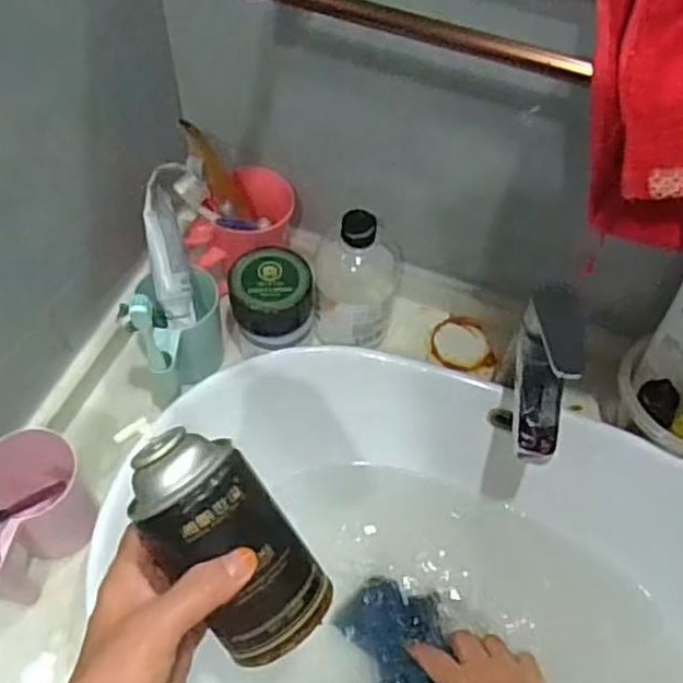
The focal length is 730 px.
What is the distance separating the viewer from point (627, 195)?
1.372 feet

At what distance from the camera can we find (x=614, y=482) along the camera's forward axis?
2.144 feet

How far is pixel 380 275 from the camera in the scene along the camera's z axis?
70.5 centimetres

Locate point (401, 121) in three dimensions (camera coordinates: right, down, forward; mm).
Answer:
(52, -189, 629)

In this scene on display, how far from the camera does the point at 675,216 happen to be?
1.406 feet

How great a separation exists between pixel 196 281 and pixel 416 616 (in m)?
0.36

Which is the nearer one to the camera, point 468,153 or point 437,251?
point 468,153

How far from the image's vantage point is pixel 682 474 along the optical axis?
623 mm

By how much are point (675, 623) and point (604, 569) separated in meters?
0.07

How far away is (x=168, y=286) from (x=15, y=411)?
16.6 cm

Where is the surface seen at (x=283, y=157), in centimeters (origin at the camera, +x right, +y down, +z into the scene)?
(-5.6, -17.8, 70.9)

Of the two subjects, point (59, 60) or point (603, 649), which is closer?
point (59, 60)

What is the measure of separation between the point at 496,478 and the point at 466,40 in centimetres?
40.2

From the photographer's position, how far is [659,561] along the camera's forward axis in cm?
62.8

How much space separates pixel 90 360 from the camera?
68.8 cm

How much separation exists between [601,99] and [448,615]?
0.45 m

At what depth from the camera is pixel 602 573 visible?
0.65 m

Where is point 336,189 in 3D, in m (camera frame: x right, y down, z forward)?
(-0.005, -0.147, 0.709)

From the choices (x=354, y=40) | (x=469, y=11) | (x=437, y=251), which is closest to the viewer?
(x=469, y=11)

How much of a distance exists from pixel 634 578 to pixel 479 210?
351mm

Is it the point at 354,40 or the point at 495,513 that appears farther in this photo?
the point at 495,513

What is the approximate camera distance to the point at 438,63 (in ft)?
1.88

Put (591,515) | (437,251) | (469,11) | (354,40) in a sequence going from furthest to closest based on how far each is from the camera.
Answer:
1. (437,251)
2. (591,515)
3. (354,40)
4. (469,11)
